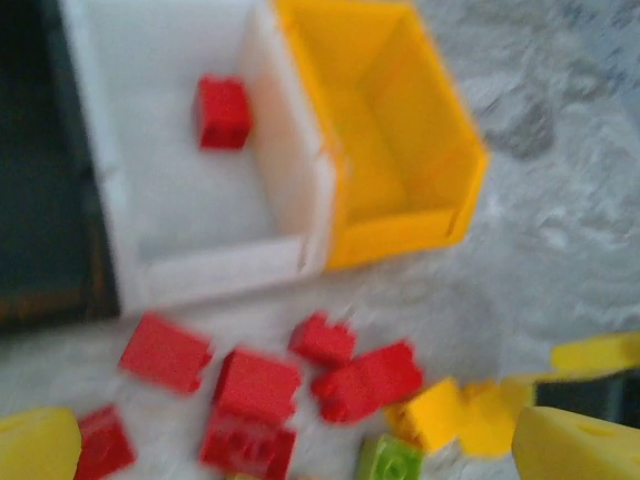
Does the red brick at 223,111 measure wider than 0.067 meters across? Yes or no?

no

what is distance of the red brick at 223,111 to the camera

I'd say 28.9 centimeters.

